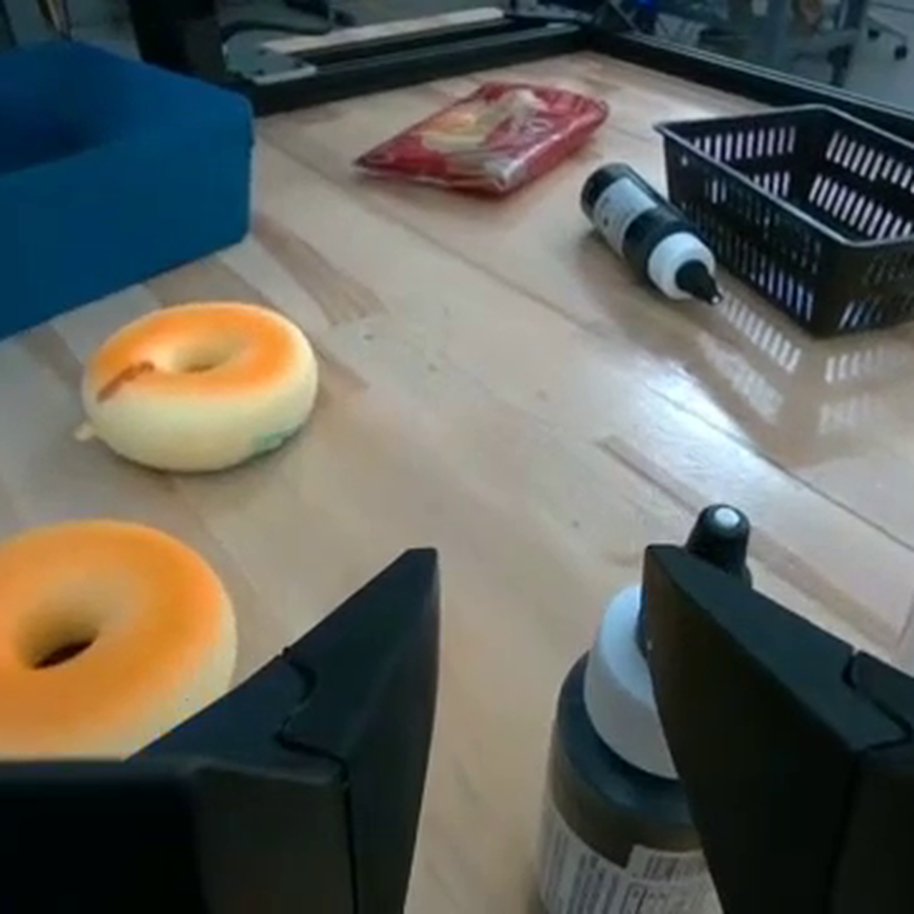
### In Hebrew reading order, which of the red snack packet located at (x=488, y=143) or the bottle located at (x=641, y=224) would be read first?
the bottle

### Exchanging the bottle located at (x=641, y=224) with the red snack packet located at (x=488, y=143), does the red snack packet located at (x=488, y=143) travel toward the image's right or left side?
right

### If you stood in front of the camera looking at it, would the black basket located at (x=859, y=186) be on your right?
no

